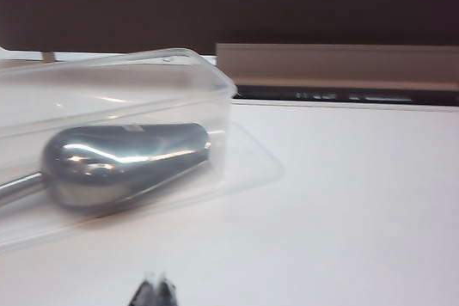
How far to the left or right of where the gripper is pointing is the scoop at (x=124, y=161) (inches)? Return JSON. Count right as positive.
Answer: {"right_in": -2.1}
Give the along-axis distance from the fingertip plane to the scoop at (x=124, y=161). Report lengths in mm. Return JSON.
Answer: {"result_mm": 228}
